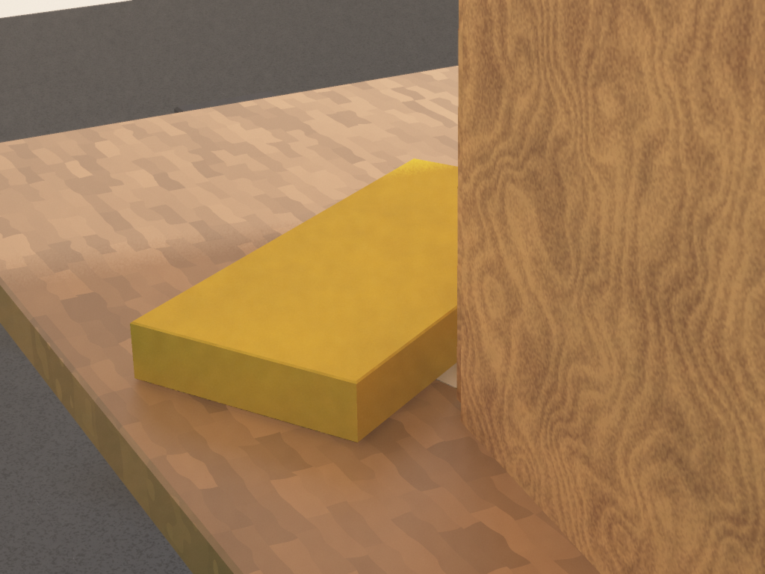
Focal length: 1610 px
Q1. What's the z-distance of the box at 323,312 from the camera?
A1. roughly 71.9cm

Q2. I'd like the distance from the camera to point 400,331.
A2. roughly 70.0cm

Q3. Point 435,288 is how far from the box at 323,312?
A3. roughly 5.6cm

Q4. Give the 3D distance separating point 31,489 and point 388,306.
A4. roughly 183.4cm

